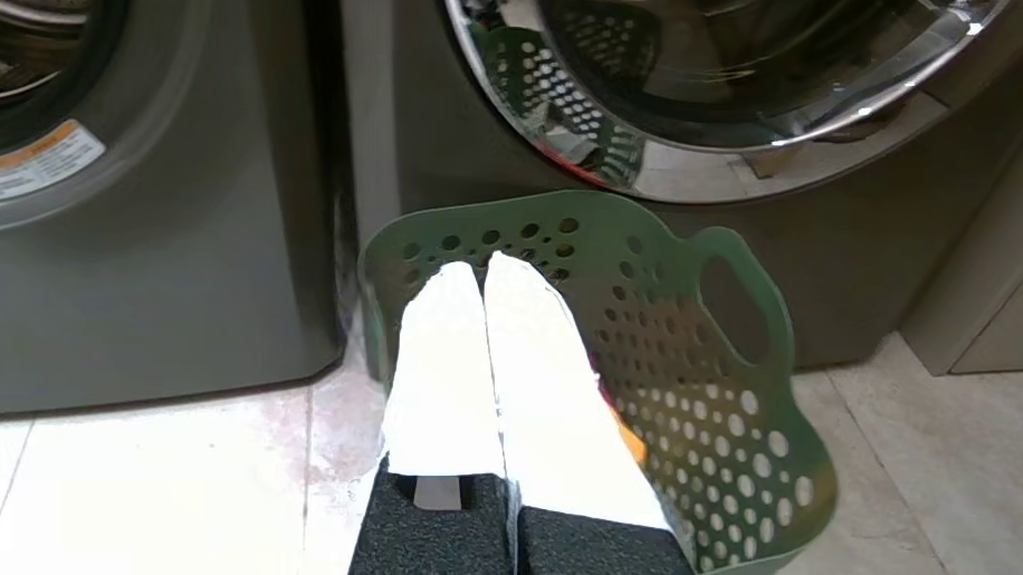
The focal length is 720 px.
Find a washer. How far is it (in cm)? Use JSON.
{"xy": [728, 61], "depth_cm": 59.1}
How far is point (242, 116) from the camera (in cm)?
62.2
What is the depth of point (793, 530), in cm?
48.7
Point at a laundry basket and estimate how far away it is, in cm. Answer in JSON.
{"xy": [738, 467], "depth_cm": 57.4}
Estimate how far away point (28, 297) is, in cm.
71.4
